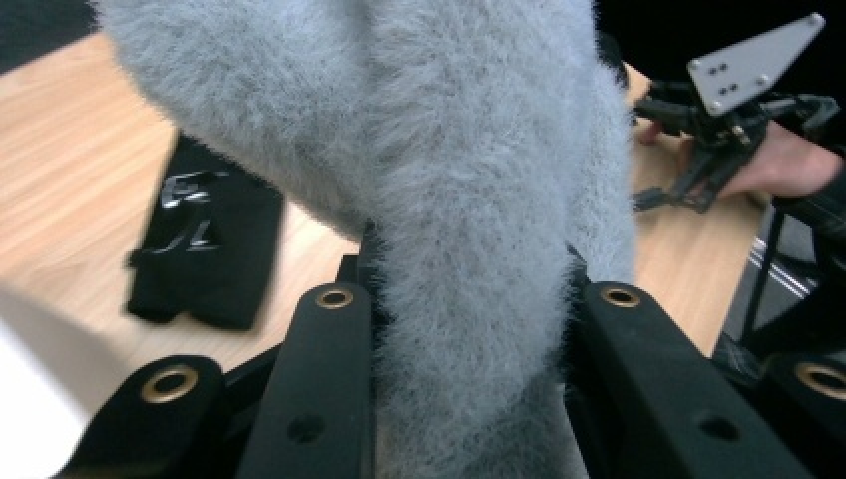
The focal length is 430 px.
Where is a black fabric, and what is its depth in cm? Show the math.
Position in the image: (200, 262)
Opposite edges: (150, 222), (271, 270)
Size in pixels = √((271 - 150)² + (270 - 222)²) = 130 px
True size ≈ 9.6 cm
Depth = focal length × true size / size in pixels = 430 × 9.6 / 130 = 31.8 cm
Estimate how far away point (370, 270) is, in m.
0.084
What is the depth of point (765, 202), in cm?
46.7
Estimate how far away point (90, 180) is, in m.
0.328
